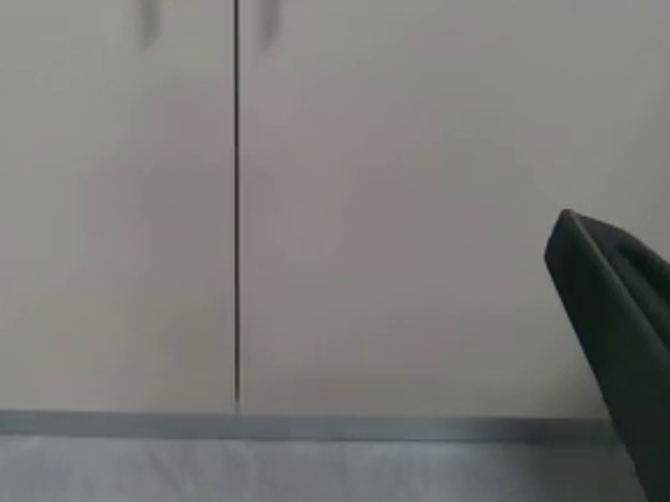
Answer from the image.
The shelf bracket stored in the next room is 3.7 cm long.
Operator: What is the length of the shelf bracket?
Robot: 3.7 cm
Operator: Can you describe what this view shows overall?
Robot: Two plain, pale panels that look like cupboard doors fill most of the view, with a thin dark vertical gap between them. A grey strip runs along their bottom edge, with a lighter grey surface below it. A dark gripper finger reaches in from the right.
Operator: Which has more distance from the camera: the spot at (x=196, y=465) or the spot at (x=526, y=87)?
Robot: spot at (x=196, y=465)
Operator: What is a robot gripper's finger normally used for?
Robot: It is used for grasping and holding objects.
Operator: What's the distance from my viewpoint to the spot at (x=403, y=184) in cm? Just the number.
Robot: 59.7
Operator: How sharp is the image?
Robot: Rather soft and slightly blurry
